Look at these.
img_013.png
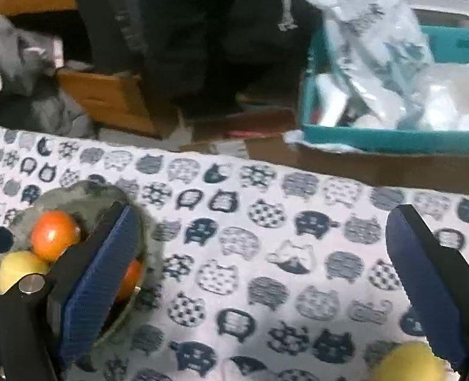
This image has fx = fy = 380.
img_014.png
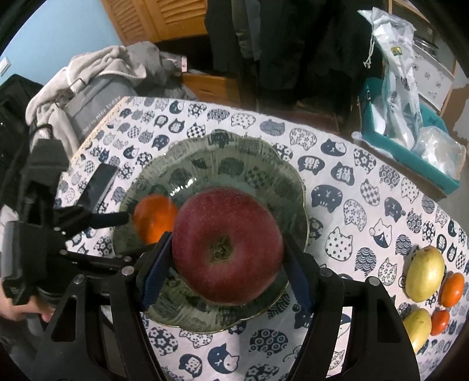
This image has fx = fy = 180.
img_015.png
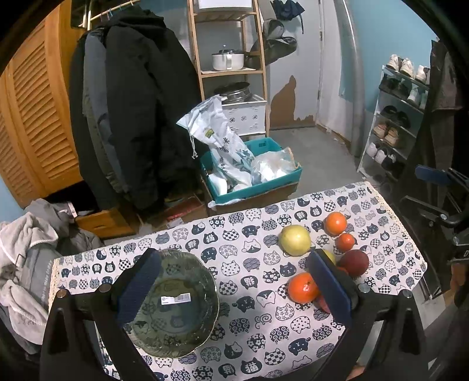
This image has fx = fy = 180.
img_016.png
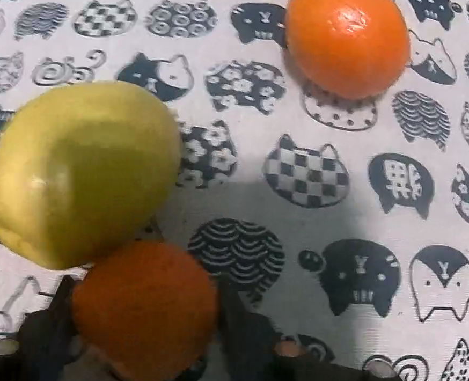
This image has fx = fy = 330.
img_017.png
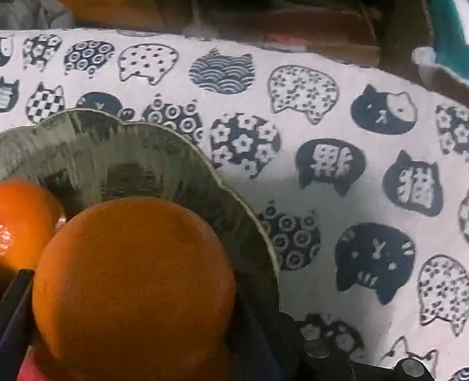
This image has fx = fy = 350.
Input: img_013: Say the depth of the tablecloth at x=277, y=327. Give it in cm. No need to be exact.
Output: Approx. 36 centimetres.
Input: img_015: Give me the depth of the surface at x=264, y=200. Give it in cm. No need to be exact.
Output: Approx. 67 centimetres.
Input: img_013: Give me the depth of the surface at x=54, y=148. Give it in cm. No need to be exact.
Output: Approx. 56 centimetres.
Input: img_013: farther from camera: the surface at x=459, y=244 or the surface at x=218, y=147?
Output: The surface at x=218, y=147.
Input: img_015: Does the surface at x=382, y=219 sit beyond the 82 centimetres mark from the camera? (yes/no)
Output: No.
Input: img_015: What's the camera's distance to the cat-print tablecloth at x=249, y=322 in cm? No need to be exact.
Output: Approx. 28 centimetres.
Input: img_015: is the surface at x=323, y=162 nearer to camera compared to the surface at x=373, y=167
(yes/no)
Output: No.
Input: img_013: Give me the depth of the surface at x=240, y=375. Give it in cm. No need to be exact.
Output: Approx. 33 centimetres.
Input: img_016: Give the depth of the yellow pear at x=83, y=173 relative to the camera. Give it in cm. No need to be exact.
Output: Approx. 8 centimetres.
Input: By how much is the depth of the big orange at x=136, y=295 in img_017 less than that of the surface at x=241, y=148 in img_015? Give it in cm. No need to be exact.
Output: 65 centimetres.
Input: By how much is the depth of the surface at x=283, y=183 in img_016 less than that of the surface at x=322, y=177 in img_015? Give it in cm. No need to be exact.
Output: 102 centimetres.
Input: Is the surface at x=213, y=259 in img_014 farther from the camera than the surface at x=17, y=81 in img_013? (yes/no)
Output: No.
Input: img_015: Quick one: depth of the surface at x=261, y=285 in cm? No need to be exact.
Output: Approx. 36 centimetres.
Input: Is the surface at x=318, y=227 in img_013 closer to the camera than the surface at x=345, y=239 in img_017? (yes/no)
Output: No.
